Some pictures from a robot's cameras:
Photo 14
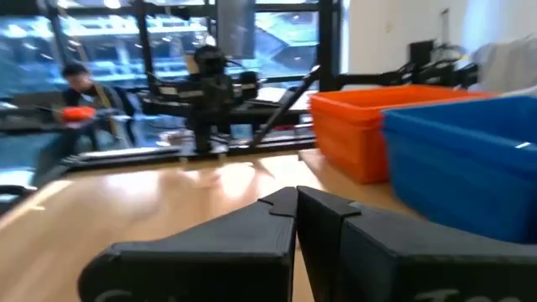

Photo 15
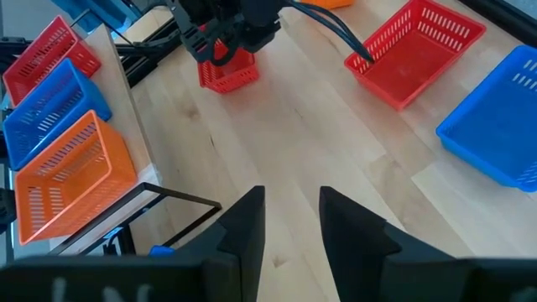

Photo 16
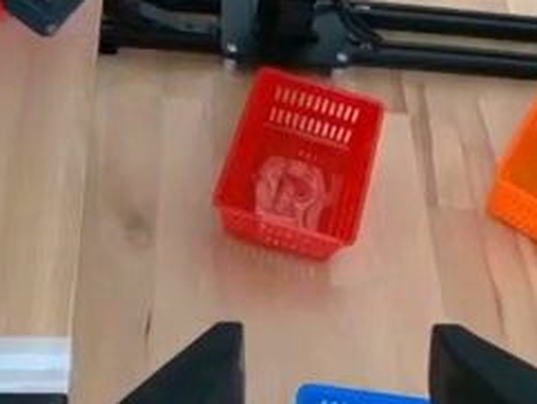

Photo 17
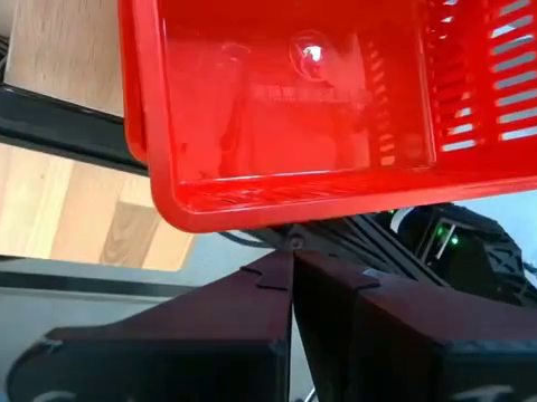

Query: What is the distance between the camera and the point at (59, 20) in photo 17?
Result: 14.1cm
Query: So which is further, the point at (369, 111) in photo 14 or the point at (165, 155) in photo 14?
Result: the point at (165, 155) in photo 14
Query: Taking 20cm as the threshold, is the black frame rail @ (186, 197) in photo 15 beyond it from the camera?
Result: yes
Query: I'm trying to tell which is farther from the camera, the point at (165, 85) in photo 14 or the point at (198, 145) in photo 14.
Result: the point at (198, 145) in photo 14
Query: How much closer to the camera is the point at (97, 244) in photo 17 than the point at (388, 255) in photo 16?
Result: 24.0cm
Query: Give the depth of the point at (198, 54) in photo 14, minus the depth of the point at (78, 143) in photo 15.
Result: 25.8cm
